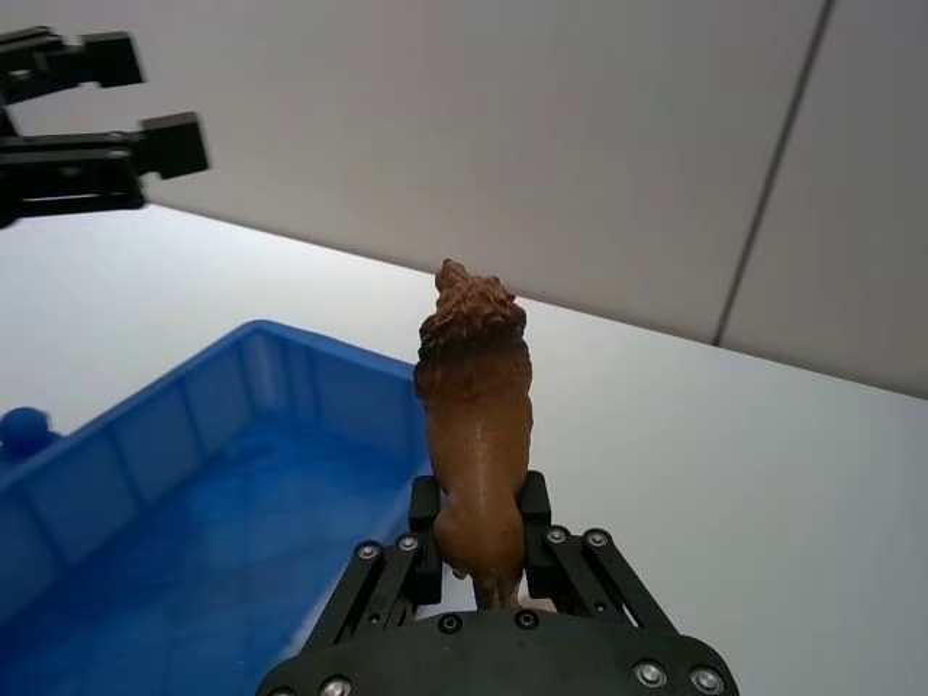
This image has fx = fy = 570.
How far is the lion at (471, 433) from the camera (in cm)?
16.0
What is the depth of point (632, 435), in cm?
40.9
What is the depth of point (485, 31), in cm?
46.5
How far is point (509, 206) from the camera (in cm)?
53.5
